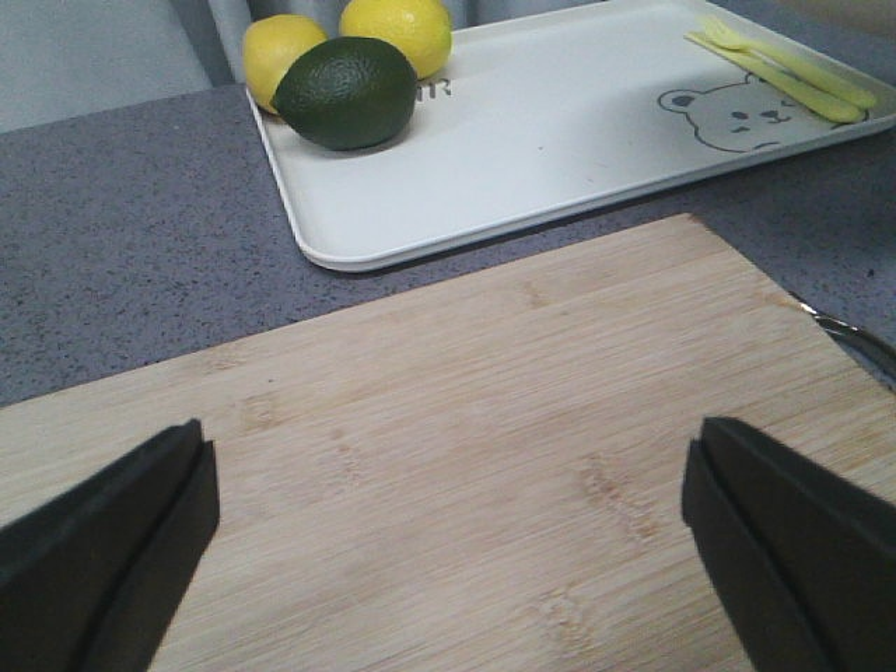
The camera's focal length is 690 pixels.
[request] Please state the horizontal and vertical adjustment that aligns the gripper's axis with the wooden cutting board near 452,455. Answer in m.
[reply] 0.003 m to the right, then 0.061 m down
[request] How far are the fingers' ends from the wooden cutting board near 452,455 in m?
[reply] approximately 0.125 m
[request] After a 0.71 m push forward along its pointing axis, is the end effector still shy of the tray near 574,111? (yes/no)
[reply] no
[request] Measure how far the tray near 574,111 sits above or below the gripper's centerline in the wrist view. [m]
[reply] 0.033 m up
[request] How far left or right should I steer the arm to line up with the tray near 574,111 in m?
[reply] 0.089 m to the right
